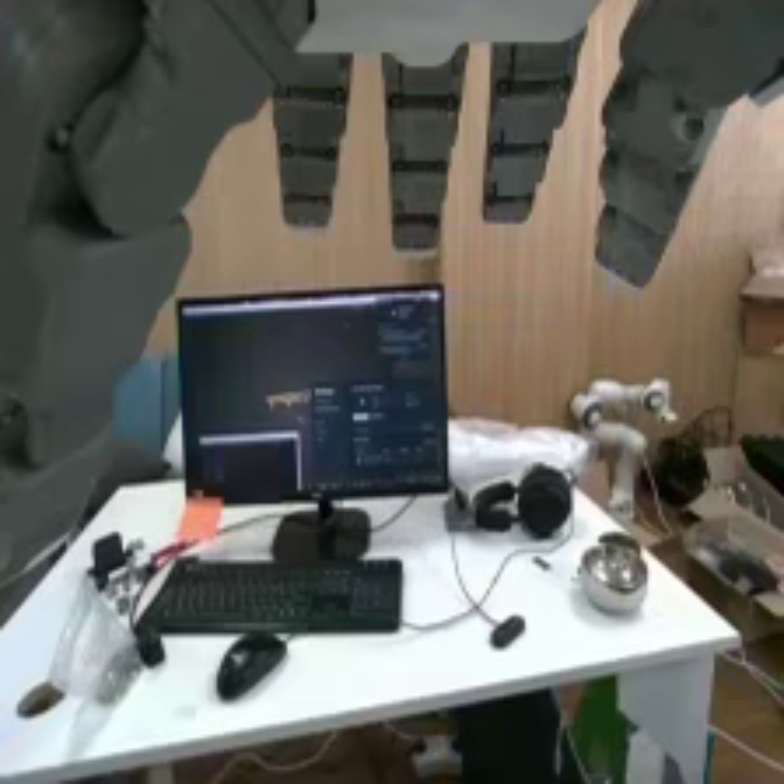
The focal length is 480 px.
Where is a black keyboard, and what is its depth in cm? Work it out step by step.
Position in the image: (201, 596)
Endpoints: (159, 596), (400, 596)
Apparent span = 400 − 159 = 241 px
True span ≈ 43.0 cm
Distance from the camera = focal length × true span / apparent span = 480 × 43.0 / 241 = 85.6 cm
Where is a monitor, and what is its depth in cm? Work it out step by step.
Position in the image: (323, 397)
Endpoints: (183, 419), (445, 407)
Apparent span = √((445 − 183)² + (419 − 407)²) = 262 px
True span ≈ 54.0 cm
Distance from the camera = focal length × true span / apparent span = 480 × 54.0 / 262 = 98.9 cm
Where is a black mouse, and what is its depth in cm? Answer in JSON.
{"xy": [257, 656], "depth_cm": 69.5}
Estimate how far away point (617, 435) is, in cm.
266.9
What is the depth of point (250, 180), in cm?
253.9
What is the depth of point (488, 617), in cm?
80.2
